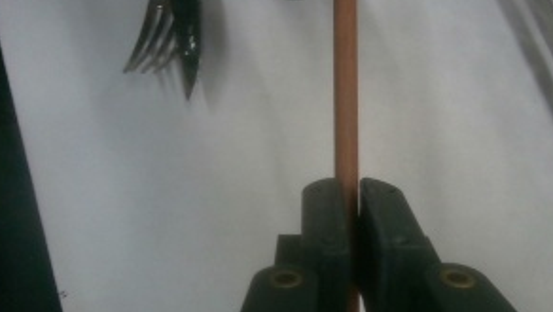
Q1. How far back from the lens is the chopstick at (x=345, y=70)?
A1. approximately 93 millimeters

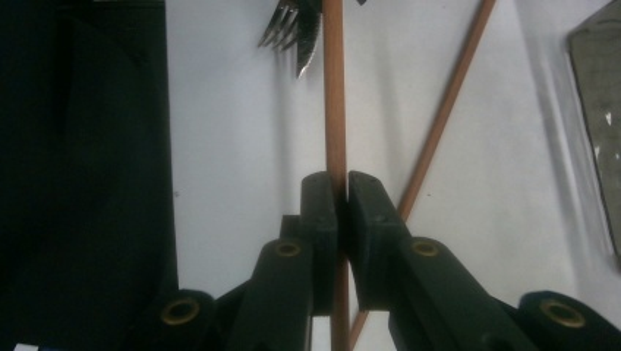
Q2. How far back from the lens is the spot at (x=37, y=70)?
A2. approximately 195 millimeters

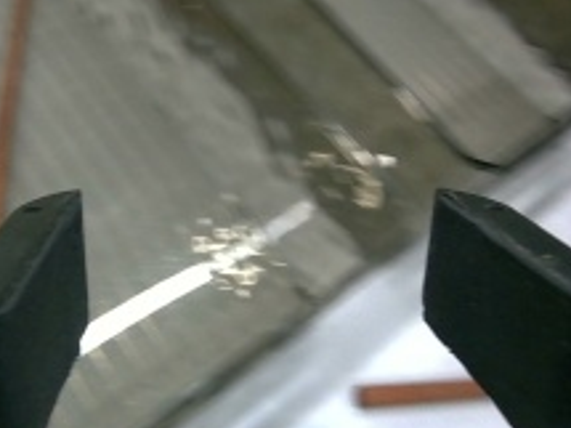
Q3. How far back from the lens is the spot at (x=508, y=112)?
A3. approximately 318 millimeters

